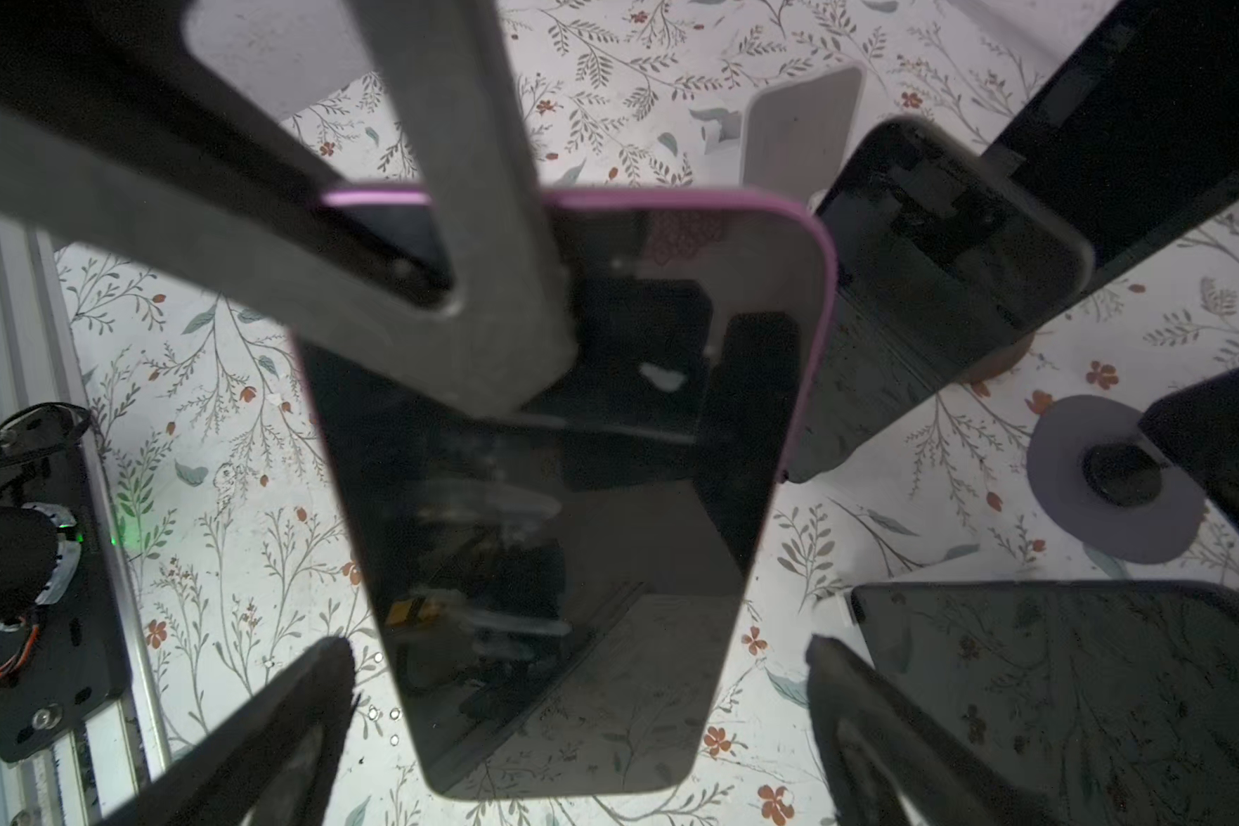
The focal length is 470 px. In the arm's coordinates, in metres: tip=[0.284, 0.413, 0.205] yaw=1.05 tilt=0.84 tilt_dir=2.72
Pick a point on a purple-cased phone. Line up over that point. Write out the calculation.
Purple-cased phone: pixel (518, 573)
Going straight down, the gripper lands at: (615, 615)
Gap right in the image ≈ -0.009 m
Gap up in the image ≈ 0.016 m
Image right, in the arm's axes = (cos(yaw), sin(yaw)) = (cos(1.05), sin(1.05)) = (0.498, 0.867)
Image up, in the arm's axes = (-sin(yaw), cos(yaw)) = (-0.867, 0.498)
Move = gap right × image right + gap up × image up = -0.009 × (0.498, 0.867) + 0.016 × (-0.867, 0.498) = (-0.018, 0.000) m
Target = tip + move = (0.284, 0.413) + (-0.018, 0.000) = (0.266, 0.413) m
Distance to move = √((-0.018)² + 0.000²) = 0.018 m
Lined up already (within 0.02 m)? 0.018 < 0.02, so yes
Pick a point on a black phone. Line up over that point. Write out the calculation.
Black phone: pixel (963, 262)
Going straight down, the gripper lands at: (615, 615)
Gap right in the image ≈ 0.113 m
Gap up in the image ≈ 0.097 m
Image right, in the arm's axes = (cos(yaw), sin(yaw)) = (cos(1.05), sin(1.05)) = (0.498, 0.867)
Image up, in the arm's axes = (-sin(yaw), cos(yaw)) = (-0.867, 0.498)
Move = gap right × image right + gap up × image up = 0.113 × (0.498, 0.867) + 0.097 × (-0.867, 0.498) = (-0.028, 0.146) m
Target = tip + move = (0.284, 0.413) + (-0.028, 0.146) = (0.256, 0.559) m
Distance to move = √((-0.028)² + 0.146²) = 0.149 m
Lined up already (within 0.02 m)? 0.149 ≥ 0.02, so no
